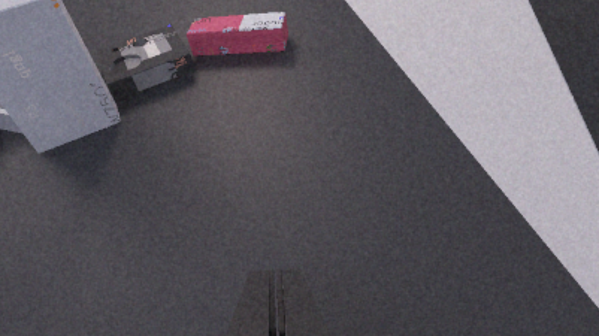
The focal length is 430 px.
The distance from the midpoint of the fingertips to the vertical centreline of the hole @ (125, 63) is 24.5 cm.
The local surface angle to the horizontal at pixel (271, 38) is 90°.
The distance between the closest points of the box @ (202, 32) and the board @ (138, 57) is 0.5 cm.
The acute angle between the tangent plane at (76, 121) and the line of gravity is 0°.
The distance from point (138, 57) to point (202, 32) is 5.5 cm.
